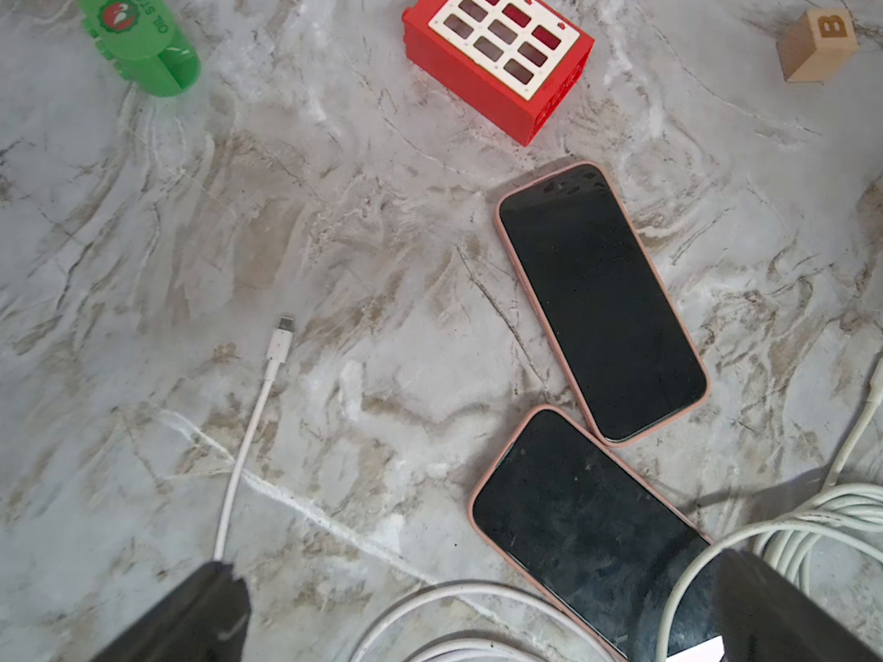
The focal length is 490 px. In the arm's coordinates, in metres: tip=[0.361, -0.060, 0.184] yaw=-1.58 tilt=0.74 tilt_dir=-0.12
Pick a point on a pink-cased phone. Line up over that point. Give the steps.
Pink-cased phone: at (573, 164)
Spot straight below the gripper: (449, 496)
Error right in the picture ~ 0.072 m
Error up in the picture ~ 0.176 m
Picture right, in the arm's axes = (cos(yaw), sin(yaw)) = (cos(-1.58), sin(-1.58)) = (-0.009, -1.000)
Picture up, in the arm's axes = (-sin(yaw), cos(yaw)) = (1.000, -0.009)
Move = error right * picture right + error up * picture up = 0.072 * (-0.009, -1.000) + 0.176 * (1.000, -0.009) = (0.175, -0.074) m
Target = tip + move = (0.361, -0.060) + (0.175, -0.074) = (0.536, -0.134) m
Distance to move = sqrt(0.175**2 + (-0.074)**2) = 0.190 m
Already lined up (within 0.02 m)? 0.190 >= 0.02, so no
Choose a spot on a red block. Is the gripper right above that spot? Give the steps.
Red block: at (496, 45)
Spot straight below the gripper: (449, 496)
Error right in the picture ~ 0.024 m
Error up in the picture ~ 0.233 m
Picture right, in the arm's axes = (cos(yaw), sin(yaw)) = (cos(-1.58), sin(-1.58)) = (-0.009, -1.000)
Picture up, in the arm's axes = (-sin(yaw), cos(yaw)) = (1.000, -0.009)
Move = error right * picture right + error up * picture up = 0.024 * (-0.009, -1.000) + 0.233 * (1.000, -0.009) = (0.233, -0.026) m
Target = tip + move = (0.361, -0.060) + (0.233, -0.026) = (0.594, -0.086) m
Distance to move = sqrt(0.233**2 + (-0.026)**2) = 0.234 m
Lined up (within 0.02 m)? 0.234 >= 0.02, so no
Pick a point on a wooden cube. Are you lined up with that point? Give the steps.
Wooden cube: at (818, 42)
Spot straight below the gripper: (449, 496)
Error right in the picture ~ 0.229 m
Error up in the picture ~ 0.252 m
Picture right, in the arm's axes = (cos(yaw), sin(yaw)) = (cos(-1.58), sin(-1.58)) = (-0.009, -1.000)
Picture up, in the arm's axes = (-sin(yaw), cos(yaw)) = (1.000, -0.009)
Move = error right * picture right + error up * picture up = 0.229 * (-0.009, -1.000) + 0.252 * (1.000, -0.009) = (0.250, -0.231) m
Target = tip + move = (0.361, -0.060) + (0.250, -0.231) = (0.611, -0.291) m
Distance to move = sqrt(0.250**2 + (-0.231)**2) = 0.340 m
Lined up (within 0.02 m)? 0.340 >= 0.02, so no
